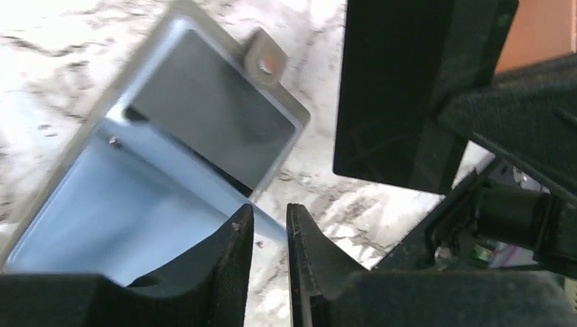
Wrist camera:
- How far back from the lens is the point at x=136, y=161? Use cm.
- Maybe 18.3 centimetres.
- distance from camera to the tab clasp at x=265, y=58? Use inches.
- The camera is 8.4 inches from the tab clasp at x=265, y=58.
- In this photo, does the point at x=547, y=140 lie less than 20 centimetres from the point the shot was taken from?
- yes
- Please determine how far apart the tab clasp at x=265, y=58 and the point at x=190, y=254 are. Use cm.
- Estimated: 14.7 centimetres.
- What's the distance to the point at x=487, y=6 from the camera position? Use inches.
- 4.6 inches from the camera.
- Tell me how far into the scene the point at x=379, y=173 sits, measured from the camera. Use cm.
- The point at x=379, y=173 sits about 16.3 centimetres away.
